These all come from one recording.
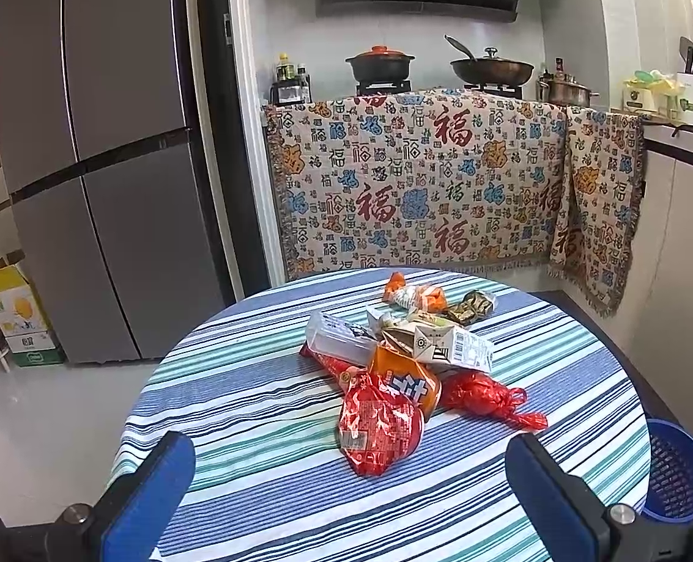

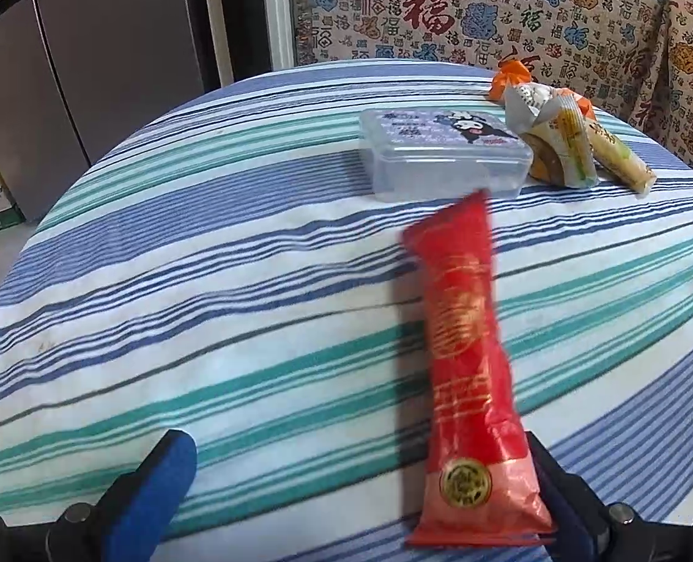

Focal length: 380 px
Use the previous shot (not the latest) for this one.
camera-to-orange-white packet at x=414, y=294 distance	0.583m
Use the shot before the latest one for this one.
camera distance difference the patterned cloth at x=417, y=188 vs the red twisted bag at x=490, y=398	0.749m
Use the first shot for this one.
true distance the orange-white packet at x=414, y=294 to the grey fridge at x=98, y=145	1.050m
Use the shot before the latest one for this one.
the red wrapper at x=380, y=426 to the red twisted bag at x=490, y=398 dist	0.125m
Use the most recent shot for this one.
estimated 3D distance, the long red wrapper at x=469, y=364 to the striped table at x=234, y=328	0.088m
